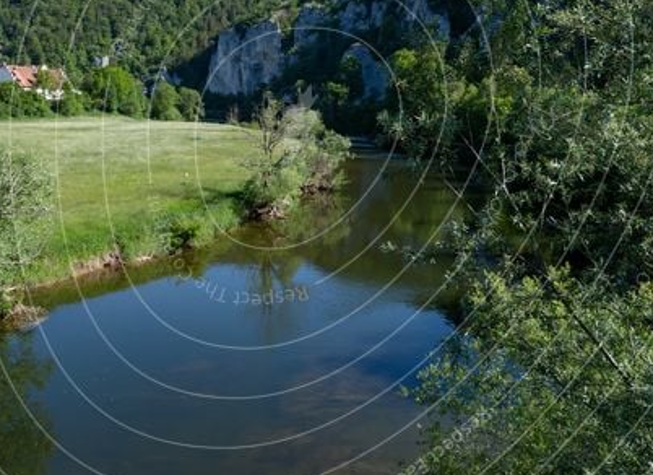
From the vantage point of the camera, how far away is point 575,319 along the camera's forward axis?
791 centimetres

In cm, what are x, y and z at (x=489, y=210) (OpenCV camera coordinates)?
(171, -30, 734)

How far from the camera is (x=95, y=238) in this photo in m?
33.0

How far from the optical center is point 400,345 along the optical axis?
2425cm

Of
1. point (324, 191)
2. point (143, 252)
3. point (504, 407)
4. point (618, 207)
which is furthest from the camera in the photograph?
point (324, 191)

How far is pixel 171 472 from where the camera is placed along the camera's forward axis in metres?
16.9

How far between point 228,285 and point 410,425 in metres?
15.0

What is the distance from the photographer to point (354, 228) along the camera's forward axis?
4289 cm

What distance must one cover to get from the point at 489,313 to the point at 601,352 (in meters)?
1.54

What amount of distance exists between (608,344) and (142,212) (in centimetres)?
3325

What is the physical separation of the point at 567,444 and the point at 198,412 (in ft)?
43.2

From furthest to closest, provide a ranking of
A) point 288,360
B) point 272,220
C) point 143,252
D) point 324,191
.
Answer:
point 324,191 → point 272,220 → point 143,252 → point 288,360

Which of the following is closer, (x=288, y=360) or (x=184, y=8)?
(x=288, y=360)

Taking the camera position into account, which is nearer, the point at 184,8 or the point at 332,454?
the point at 332,454

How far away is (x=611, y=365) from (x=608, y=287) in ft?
3.21

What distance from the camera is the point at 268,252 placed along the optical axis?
37.6 metres

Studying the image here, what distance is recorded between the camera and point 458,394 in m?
11.6

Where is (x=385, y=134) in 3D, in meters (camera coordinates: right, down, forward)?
(0.77, -1.37, 9.02)

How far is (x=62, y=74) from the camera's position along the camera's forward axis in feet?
229

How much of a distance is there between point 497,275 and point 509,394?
80.5 inches

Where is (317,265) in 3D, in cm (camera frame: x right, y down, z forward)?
(-50, 138, 3534)

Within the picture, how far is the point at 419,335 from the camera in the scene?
2502 centimetres

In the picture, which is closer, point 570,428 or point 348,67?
point 570,428
